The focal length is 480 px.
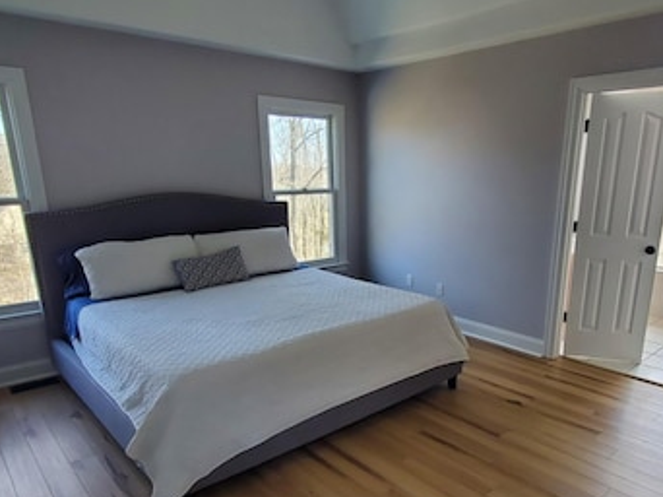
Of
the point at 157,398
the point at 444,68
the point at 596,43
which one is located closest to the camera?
the point at 157,398

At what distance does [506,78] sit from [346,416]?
270 cm

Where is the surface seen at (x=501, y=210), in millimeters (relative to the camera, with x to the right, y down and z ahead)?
(1364, -278, 3717)

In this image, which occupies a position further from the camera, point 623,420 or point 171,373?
point 623,420

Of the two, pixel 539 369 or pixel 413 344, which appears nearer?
pixel 413 344

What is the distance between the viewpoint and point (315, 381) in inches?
91.6

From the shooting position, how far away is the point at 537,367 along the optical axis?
10.9ft

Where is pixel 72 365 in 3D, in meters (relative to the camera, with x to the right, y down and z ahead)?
(-1.53, 0.74, 3.04)

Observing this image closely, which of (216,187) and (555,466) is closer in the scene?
(555,466)

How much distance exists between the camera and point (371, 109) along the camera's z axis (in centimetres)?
478

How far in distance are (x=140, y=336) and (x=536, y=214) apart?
2.76 metres

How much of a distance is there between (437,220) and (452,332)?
154cm

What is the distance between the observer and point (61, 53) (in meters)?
3.44

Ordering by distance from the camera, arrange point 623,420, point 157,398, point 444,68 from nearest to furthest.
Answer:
point 157,398 < point 623,420 < point 444,68

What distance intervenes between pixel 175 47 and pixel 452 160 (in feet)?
7.39

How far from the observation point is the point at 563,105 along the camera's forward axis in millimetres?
3273

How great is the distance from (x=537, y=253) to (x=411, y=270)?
1.34 meters

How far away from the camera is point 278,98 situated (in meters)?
4.38

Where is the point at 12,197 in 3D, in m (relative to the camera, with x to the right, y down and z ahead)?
(-1.99, -0.29, 3.38)

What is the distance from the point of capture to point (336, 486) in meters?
2.13

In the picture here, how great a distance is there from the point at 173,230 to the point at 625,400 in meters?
3.41

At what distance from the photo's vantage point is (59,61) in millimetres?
3437

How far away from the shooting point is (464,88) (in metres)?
3.90
